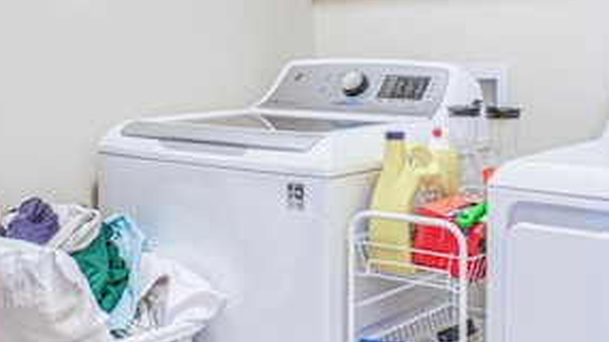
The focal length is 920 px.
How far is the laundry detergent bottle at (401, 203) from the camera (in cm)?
184.1
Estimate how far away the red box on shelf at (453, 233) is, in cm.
176.9
